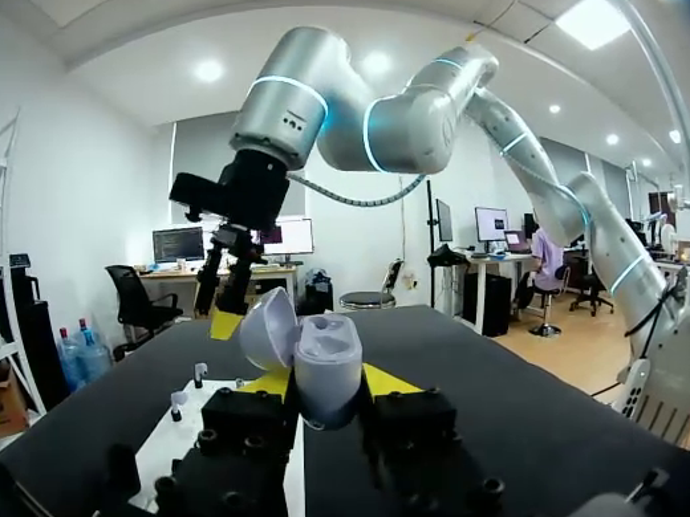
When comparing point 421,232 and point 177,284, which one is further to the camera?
point 421,232

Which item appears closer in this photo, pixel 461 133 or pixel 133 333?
pixel 133 333

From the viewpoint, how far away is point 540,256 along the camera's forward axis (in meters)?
1.836

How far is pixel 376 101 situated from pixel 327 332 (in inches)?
11.68

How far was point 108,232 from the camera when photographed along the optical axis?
1.854 m

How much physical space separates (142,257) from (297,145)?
2976 millimetres

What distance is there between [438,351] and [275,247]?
7.153 ft

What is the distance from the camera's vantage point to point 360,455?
8.01 inches

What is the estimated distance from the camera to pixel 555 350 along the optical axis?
155.0 centimetres

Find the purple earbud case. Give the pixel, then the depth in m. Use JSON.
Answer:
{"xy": [327, 359], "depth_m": 0.099}

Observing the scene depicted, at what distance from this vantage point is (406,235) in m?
2.911

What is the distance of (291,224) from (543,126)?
3.462 meters

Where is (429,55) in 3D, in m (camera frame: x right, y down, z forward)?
(0.729, -1.685, 1.795)

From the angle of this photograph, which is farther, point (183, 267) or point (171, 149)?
point (171, 149)

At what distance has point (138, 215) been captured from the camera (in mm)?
2339

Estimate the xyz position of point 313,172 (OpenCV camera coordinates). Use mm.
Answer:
(-314, -882, 2775)

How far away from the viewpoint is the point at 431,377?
1.120 feet

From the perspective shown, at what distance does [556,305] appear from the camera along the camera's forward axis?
262.9cm
